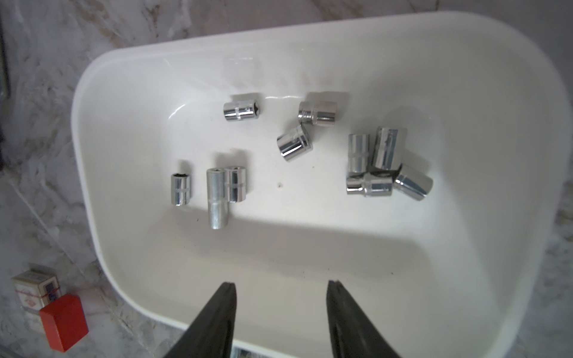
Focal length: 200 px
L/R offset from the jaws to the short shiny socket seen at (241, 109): left: 32 mm
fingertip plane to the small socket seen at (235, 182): 84 mm
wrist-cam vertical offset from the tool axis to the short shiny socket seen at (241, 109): up: 63 mm
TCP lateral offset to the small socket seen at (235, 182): left: 39 mm
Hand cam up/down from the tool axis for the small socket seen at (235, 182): up
